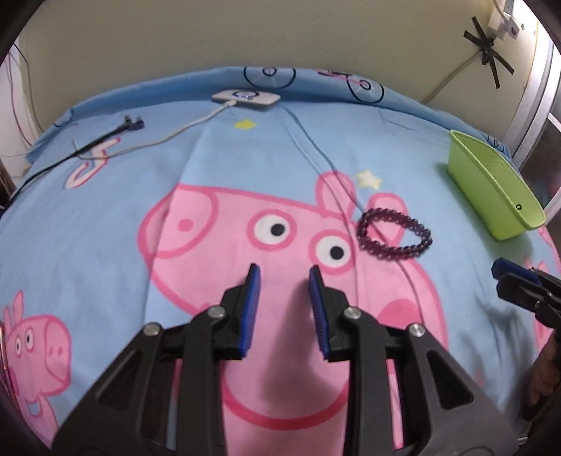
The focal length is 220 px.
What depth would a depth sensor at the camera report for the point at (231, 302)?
3.4 inches.

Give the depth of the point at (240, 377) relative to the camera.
3.5 inches.

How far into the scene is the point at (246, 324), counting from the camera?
3.0 inches.

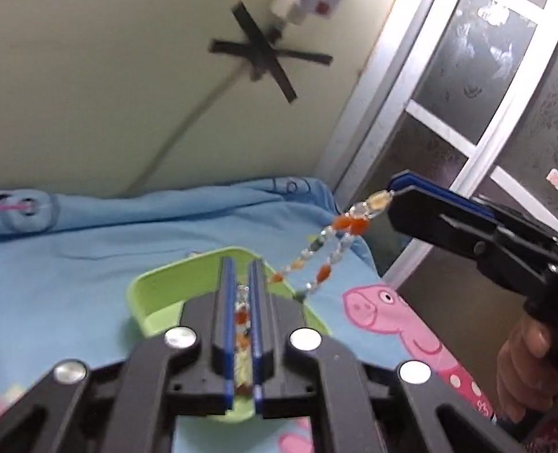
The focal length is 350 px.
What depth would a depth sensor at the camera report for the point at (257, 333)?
3.2 inches.

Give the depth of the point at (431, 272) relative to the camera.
23.9 inches.

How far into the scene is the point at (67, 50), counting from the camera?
10.3 inches.

